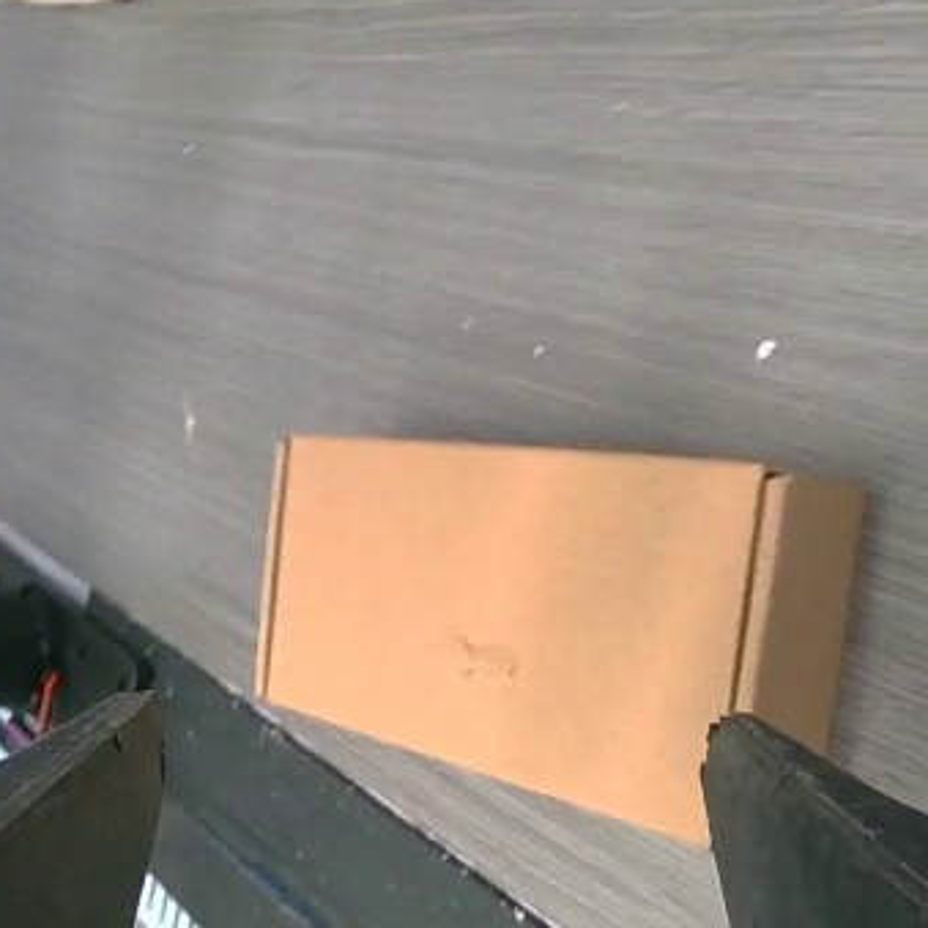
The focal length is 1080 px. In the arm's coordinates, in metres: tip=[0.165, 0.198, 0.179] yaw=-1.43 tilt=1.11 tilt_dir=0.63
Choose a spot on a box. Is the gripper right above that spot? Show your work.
Box: pixel (540, 620)
Where the gripper would land: (898, 691)
Error right in the picture ~ -0.073 m
Error up in the picture ~ 0.017 m
Picture right, in the arm's axes = (cos(yaw), sin(yaw)) = (cos(-1.43), sin(-1.43)) = (0.140, -0.990)
Picture up, in the arm's axes = (-sin(yaw), cos(yaw)) = (0.990, 0.140)
Move = error right * picture right + error up * picture up = -0.073 * (0.140, -0.990) + 0.017 * (0.990, 0.140) = (0.007, 0.075) m
Target = tip + move = (0.165, 0.198) + (0.007, 0.075) = (0.172, 0.273) m
Distance to move = sqrt(0.007**2 + 0.075**2) = 0.075 m
Lined up (within 0.02 m)? 0.075 >= 0.02, so no
